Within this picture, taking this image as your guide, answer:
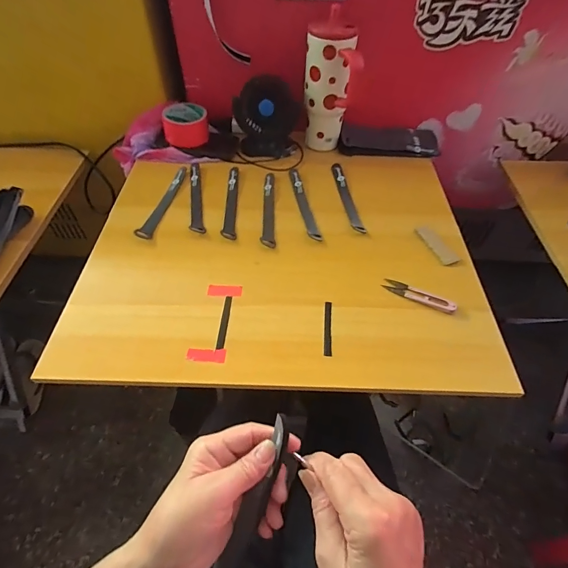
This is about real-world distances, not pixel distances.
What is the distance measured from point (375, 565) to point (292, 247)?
1.412 ft

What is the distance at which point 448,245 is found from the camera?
0.587 m

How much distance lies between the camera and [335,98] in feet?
2.226

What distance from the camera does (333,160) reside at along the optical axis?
749mm

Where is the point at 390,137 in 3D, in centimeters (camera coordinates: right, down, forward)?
(22.2, -30.5, 76.6)

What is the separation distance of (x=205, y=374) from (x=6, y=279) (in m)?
0.430

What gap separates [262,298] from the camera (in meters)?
0.527

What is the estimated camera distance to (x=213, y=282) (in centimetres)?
54.0

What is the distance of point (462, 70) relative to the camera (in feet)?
2.348

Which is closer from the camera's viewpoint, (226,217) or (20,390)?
(226,217)

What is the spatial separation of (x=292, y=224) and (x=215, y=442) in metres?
0.405

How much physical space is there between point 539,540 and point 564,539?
4.9 centimetres

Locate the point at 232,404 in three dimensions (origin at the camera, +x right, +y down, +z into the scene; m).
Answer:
(-0.093, 0.219, 0.666)

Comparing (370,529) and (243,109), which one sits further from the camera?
(243,109)

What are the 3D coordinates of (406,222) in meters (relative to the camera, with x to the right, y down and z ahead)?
(0.210, -0.105, 0.627)

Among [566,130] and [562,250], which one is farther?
[566,130]

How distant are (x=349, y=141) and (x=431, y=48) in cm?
21.6

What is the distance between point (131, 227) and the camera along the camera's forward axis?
0.601 metres

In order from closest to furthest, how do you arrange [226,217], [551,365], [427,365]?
[427,365]
[226,217]
[551,365]

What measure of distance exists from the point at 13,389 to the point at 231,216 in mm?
752

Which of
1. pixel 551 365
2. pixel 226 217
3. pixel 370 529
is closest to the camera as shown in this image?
pixel 370 529

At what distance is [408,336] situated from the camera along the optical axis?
0.490m

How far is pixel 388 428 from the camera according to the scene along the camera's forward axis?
96.4cm
